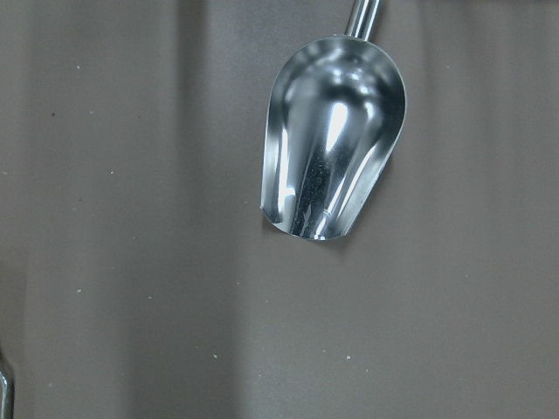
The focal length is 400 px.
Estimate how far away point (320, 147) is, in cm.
30.0
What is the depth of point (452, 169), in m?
0.324
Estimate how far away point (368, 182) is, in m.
0.298
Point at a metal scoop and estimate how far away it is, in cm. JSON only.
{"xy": [336, 109], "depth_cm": 29.8}
